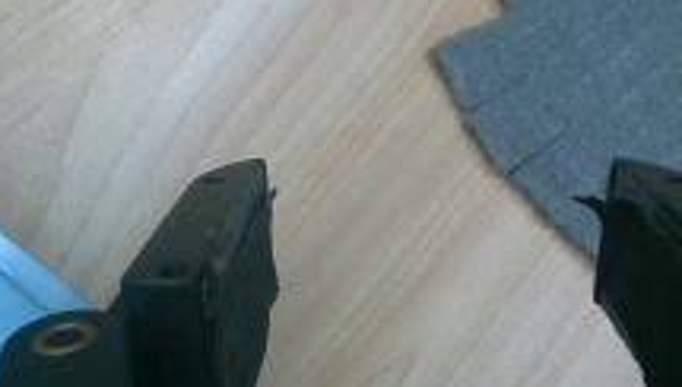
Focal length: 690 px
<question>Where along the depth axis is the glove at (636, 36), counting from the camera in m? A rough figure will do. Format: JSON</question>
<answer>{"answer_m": 0.24}</answer>
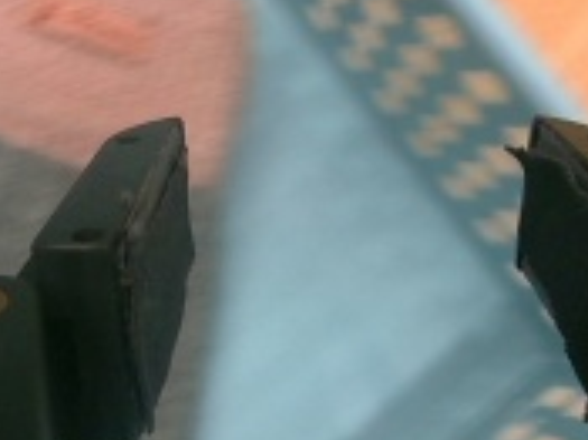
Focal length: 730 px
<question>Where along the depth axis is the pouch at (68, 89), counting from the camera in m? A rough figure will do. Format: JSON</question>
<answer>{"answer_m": 0.19}</answer>
